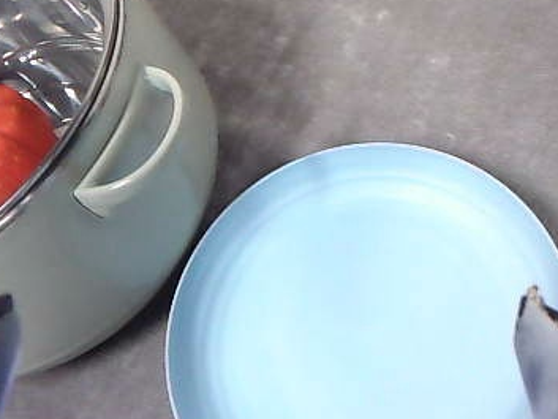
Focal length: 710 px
1. Robot, how far are your fingertips from the blue plate at pixel <343, 377>? (Unit: m) Digits only.
0.235
